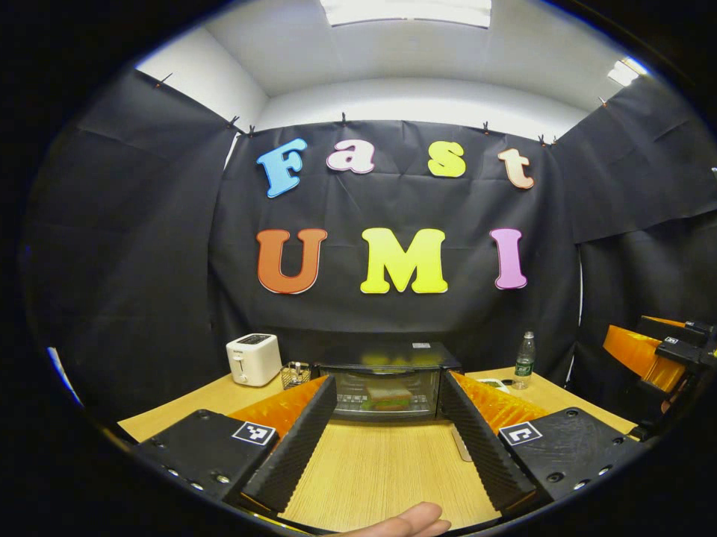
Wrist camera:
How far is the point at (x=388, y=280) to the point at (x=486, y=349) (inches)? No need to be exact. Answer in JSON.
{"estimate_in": 21}

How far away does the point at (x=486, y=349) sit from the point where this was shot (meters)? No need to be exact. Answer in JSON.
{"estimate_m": 0.82}

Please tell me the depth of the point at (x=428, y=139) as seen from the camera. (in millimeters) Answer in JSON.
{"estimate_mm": 1008}

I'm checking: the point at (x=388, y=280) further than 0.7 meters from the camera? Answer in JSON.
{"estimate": true}

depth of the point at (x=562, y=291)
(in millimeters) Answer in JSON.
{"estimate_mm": 792}

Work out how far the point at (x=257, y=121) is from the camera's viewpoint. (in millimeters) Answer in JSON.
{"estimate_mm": 1305}

